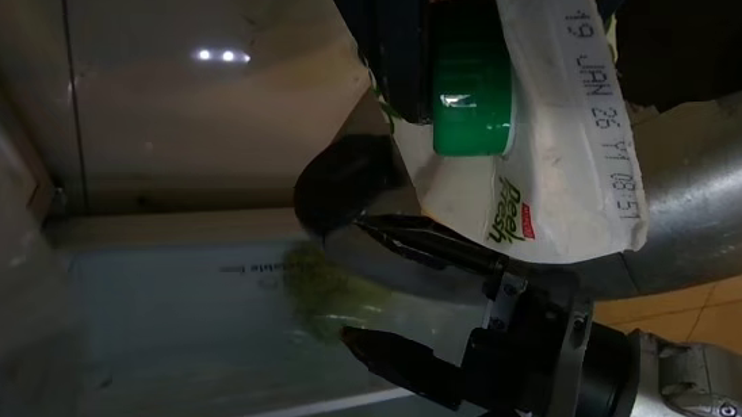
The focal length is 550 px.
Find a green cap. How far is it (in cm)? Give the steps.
Location: (469, 99)
Opposite edges: (470, 0), (473, 156)
Apparent size = √((473 − 470)² + (156 − 0)²) = 156 px
Real size ≈ 2.5 cm
Distance from the camera = focal length × real size ÷ apparent size = 550 × 2.5 ÷ 156 = 8.8 cm
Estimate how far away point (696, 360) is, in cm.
26.4
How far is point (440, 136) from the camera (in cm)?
9.0
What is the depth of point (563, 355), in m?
0.239
